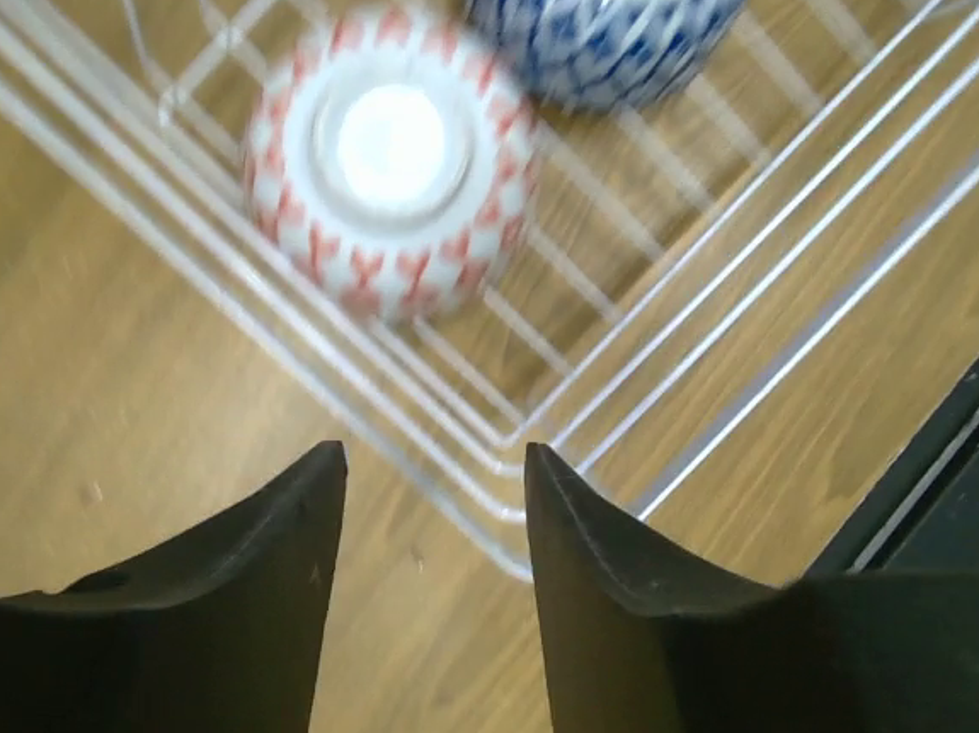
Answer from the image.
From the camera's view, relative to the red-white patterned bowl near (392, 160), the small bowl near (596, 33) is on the right.
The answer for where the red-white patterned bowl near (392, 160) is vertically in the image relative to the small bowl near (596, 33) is down.
